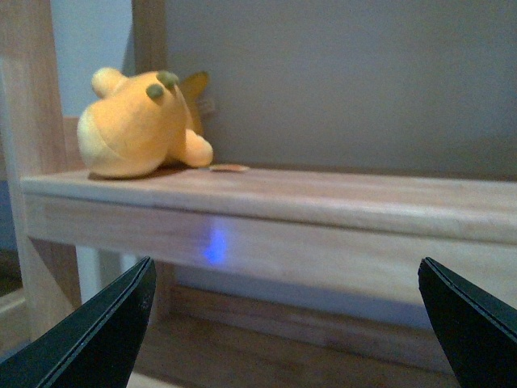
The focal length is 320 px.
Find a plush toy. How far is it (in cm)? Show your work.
Location: (142, 127)
Edges: (145, 73), (145, 174)
Size in the image = 174 − 73 = 101 px
Physical size ≈ 12.3 cm
Depth = focal length × physical size ÷ size in the image = 320 × 12.3 ÷ 101 = 39.0 cm
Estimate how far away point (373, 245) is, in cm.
26.2
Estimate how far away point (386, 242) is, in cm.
25.8
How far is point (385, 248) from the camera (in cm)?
25.9
